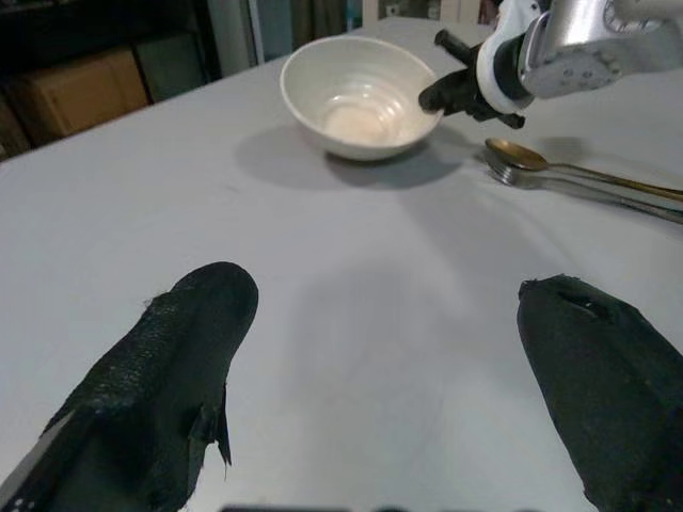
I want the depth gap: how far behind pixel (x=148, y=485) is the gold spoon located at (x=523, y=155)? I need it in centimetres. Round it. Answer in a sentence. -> The camera's distance to the gold spoon located at (x=523, y=155) is greater than its distance to pixel (x=148, y=485) by 38 cm.
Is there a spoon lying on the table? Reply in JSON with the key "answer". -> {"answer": "yes"}
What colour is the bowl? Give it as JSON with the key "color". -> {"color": "white"}
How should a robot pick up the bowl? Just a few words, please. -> Grip the rim gently, keep level
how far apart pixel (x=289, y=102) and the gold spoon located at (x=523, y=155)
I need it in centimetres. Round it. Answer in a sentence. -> Between pixel (x=289, y=102) and the gold spoon located at (x=523, y=155), the distance is 24 cm.
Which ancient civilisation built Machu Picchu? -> Machu Picchu was built by the Inca in the 15th century.
